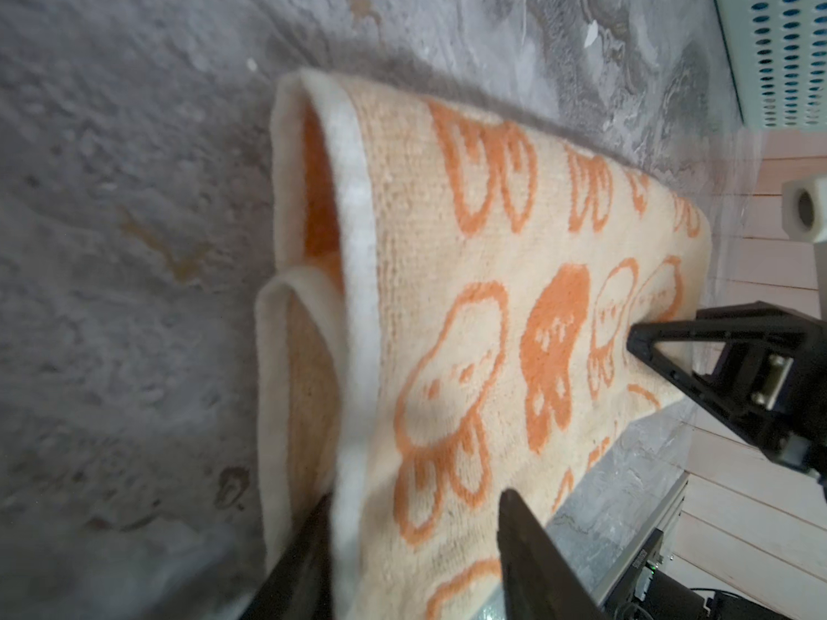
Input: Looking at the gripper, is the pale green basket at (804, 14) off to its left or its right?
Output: right
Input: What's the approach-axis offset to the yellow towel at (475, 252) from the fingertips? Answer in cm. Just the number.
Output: 2.6
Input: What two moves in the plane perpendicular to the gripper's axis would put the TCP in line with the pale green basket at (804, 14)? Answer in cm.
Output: 25.3 to the right and 13.4 up
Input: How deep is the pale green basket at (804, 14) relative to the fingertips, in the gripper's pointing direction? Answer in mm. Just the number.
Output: 228
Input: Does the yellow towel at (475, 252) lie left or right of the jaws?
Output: right
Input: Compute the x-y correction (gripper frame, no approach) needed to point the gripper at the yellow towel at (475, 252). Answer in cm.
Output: 1.5 to the right and 5.6 up
